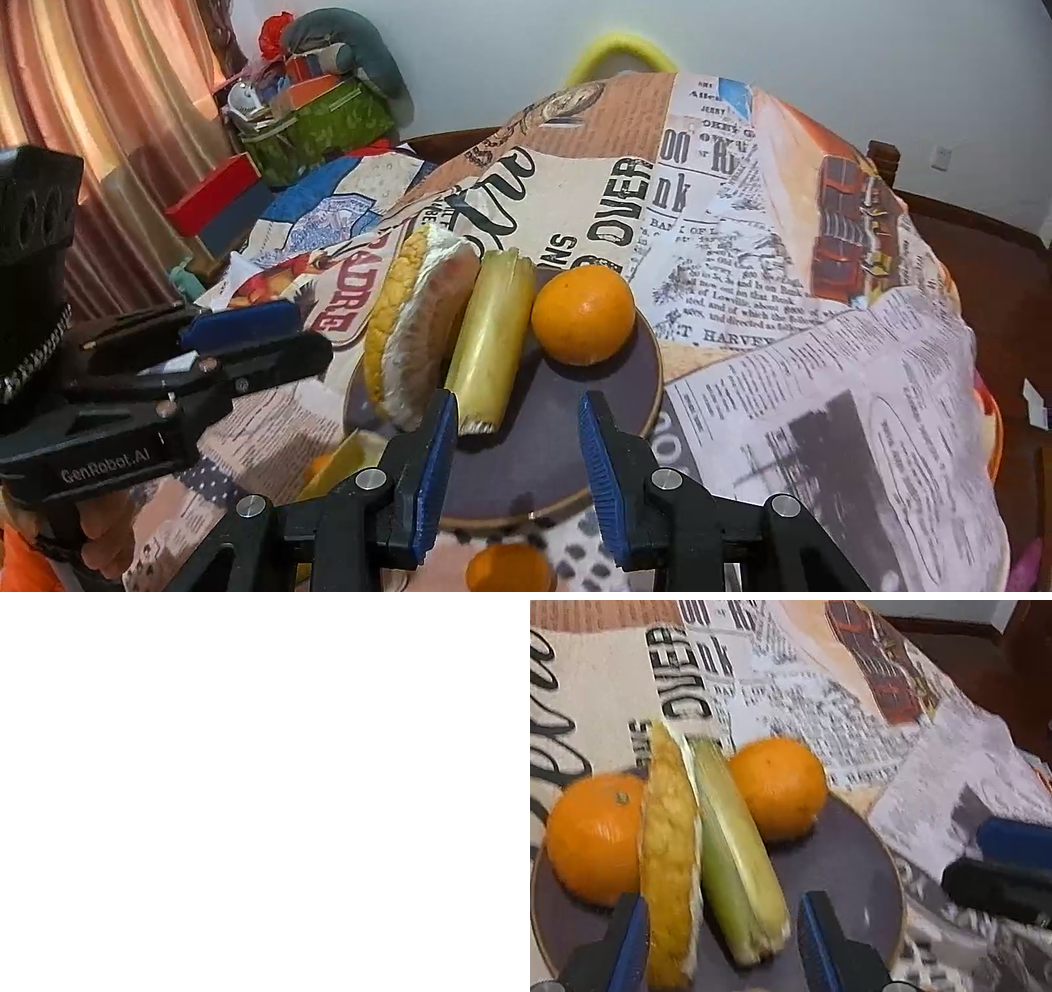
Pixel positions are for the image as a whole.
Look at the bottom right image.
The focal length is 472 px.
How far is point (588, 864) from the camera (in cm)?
20.5
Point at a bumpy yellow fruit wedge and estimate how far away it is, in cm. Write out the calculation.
Location: (672, 890)
Endpoints: (638, 859), (699, 858)
Size in the image = √((699 - 638)² + (859 - 858)²) = 61 px
Real size ≈ 2.3 cm
Depth = focal length · real size / size in the image = 472 · 2.3 / 61 = 17.8 cm
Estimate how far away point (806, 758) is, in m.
0.265
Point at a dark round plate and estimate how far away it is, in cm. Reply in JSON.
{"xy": [847, 882], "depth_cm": 25.4}
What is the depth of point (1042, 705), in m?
1.709
